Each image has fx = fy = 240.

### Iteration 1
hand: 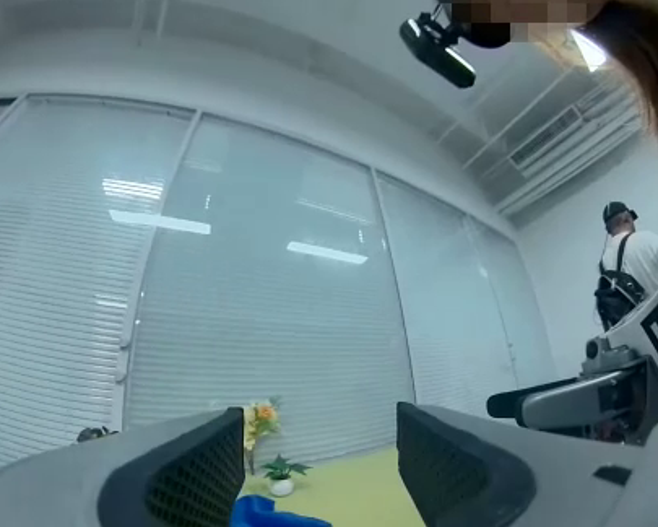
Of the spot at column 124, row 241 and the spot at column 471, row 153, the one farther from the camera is the spot at column 471, row 153.
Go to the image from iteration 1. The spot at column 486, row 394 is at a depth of 120 cm.
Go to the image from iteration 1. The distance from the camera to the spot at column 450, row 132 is 244 cm.

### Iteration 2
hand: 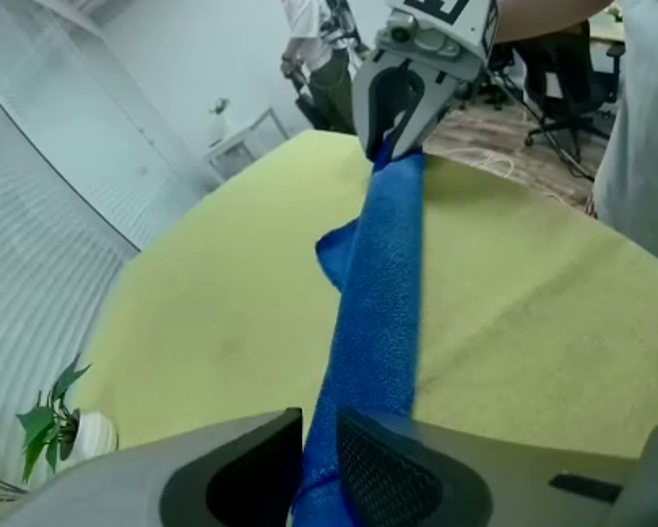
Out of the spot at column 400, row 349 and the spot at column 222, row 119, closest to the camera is the spot at column 400, row 349.
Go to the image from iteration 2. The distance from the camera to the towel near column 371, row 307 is 14 cm.
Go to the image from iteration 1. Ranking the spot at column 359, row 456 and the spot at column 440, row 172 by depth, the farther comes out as the spot at column 440, row 172.
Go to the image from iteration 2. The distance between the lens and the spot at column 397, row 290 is 14 cm.
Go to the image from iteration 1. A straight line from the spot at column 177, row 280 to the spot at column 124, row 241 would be 24 cm long.
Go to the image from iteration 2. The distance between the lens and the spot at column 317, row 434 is 10 cm.
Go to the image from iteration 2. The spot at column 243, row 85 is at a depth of 223 cm.
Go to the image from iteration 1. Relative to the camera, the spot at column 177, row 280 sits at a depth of 73 cm.
